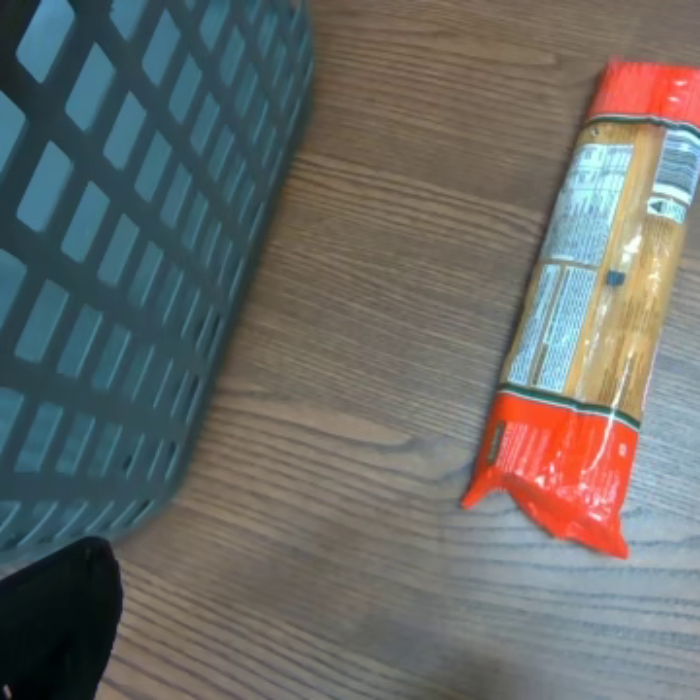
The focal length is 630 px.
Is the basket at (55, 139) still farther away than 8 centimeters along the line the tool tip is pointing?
Yes.
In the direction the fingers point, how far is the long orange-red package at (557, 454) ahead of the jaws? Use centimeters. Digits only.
20
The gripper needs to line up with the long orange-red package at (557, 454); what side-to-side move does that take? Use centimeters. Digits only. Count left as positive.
-6
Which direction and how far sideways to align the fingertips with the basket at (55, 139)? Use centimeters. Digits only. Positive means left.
+11
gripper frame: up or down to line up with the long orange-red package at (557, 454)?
down
